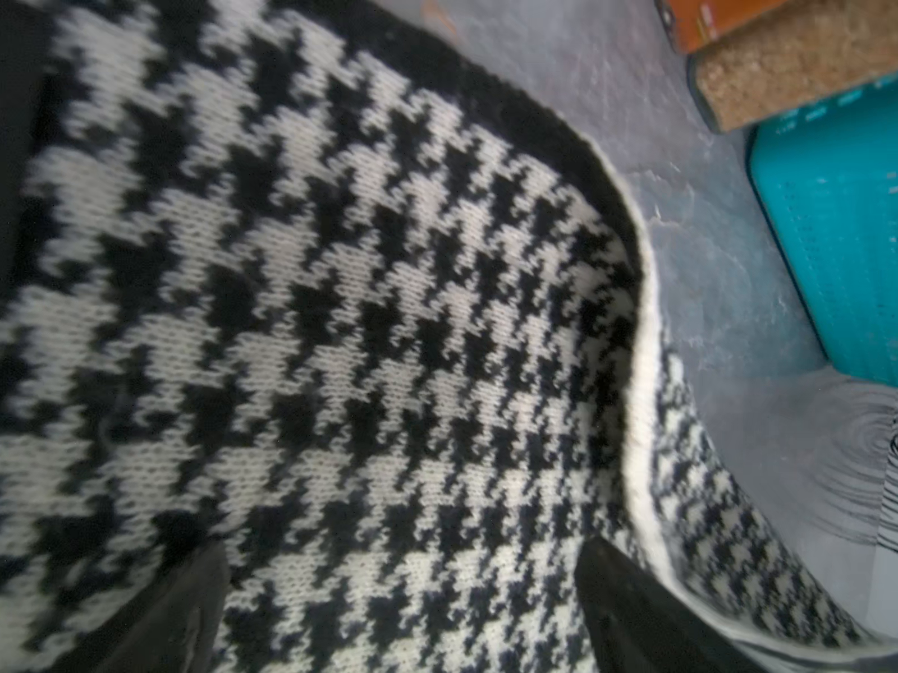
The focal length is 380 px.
Question: How far do I shift left or right to line up with the turquoise basket at column 845, row 160?
Answer: 25.0 cm right

Question: What about the cloth at column 321, row 349, within 3 cm of the jaw tips? Reply YES or NO.
Answer: NO

Question: Along the gripper's pointing direction, how far is the fingertip plane from the turquoise basket at column 845, row 160?
Answer: around 16.8 cm

Question: In the gripper's frame of reference, is the turquoise basket at column 845, row 160 up or down from the jaws' axis, and how much?
Answer: 7.7 cm up

